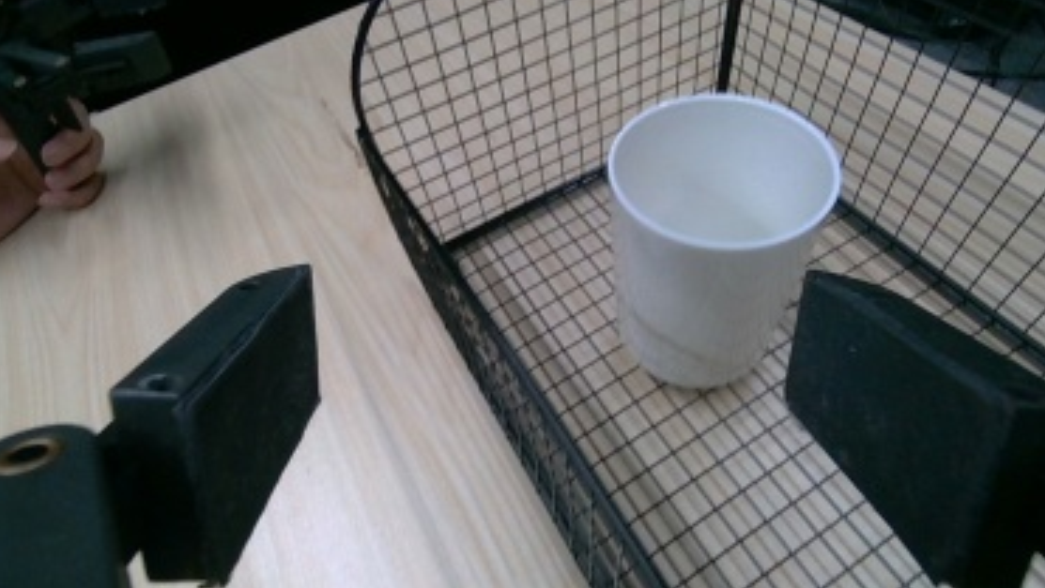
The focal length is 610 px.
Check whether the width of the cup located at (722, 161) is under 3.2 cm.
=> nope
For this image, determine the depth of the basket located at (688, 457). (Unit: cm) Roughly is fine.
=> approx. 25 cm
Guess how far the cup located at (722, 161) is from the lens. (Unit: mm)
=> approx. 241 mm
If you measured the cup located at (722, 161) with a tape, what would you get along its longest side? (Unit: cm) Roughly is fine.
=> approx. 11 cm
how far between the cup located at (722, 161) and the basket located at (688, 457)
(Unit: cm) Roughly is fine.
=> approx. 12 cm
